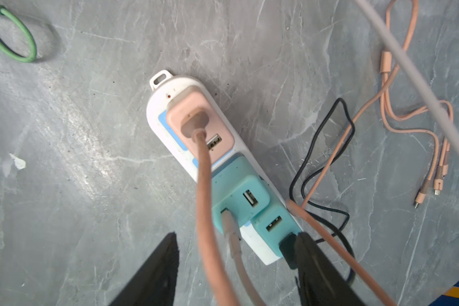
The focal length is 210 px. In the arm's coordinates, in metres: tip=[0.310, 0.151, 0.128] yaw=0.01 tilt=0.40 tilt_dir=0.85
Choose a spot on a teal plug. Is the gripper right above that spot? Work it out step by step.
Teal plug: pixel (241, 193)
Spot straight below the gripper: (221, 197)
Error right in the image: about 0.013 m
Error up in the image: about 0.002 m
Image right, in the arm's axes = (cos(yaw), sin(yaw)) = (cos(0.01), sin(0.01)) = (1.000, 0.010)
Image up, in the arm's axes = (-sin(yaw), cos(yaw)) = (-0.010, 1.000)
Move = error right * image right + error up * image up = 0.013 * (1.000, 0.010) + 0.002 * (-0.010, 1.000) = (0.013, 0.002) m
New position = tip + move = (0.310, 0.151) + (0.013, 0.002) = (0.323, 0.153) m
Length of the move = sqrt(0.013^2 + 0.002^2) = 0.013 m
Lined up (within 0.02 m)? 0.013 < 0.02, so yes
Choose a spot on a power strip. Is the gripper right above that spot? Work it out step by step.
Power strip: pixel (167, 85)
Spot straight below the gripper: (221, 197)
Error right in the image: about -0.031 m
Error up in the image: about 0.064 m
Image right, in the arm's axes = (cos(yaw), sin(yaw)) = (cos(0.01), sin(0.01)) = (1.000, 0.010)
Image up, in the arm's axes = (-sin(yaw), cos(yaw)) = (-0.010, 1.000)
Move = error right * image right + error up * image up = -0.031 * (1.000, 0.010) + 0.064 * (-0.010, 1.000) = (-0.032, 0.064) m
New position = tip + move = (0.310, 0.151) + (-0.032, 0.064) = (0.278, 0.215) m
Length of the move = sqrt((-0.032)^2 + 0.064^2) = 0.072 m
Lined up (within 0.02 m)? 0.072 >= 0.02, so no
